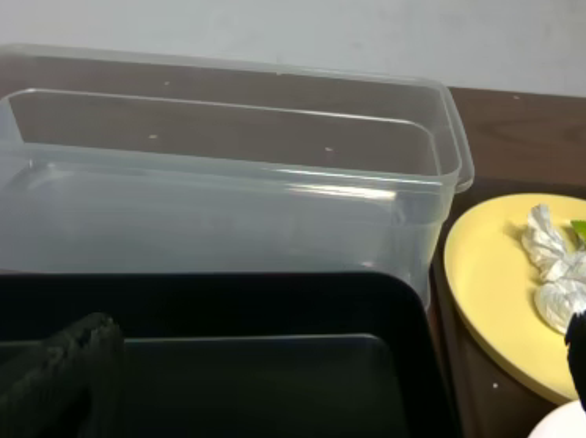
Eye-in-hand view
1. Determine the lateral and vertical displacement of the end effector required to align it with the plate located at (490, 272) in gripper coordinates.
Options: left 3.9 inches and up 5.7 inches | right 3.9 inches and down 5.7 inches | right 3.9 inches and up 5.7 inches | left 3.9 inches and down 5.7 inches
right 3.9 inches and down 5.7 inches
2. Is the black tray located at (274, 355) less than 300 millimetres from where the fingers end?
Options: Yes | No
Yes
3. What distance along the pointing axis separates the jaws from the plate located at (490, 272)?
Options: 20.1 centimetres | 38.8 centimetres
20.1 centimetres
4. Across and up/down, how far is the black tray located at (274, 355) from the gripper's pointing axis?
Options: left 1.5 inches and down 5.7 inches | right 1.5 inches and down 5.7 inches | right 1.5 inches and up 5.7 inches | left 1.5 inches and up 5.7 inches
left 1.5 inches and down 5.7 inches
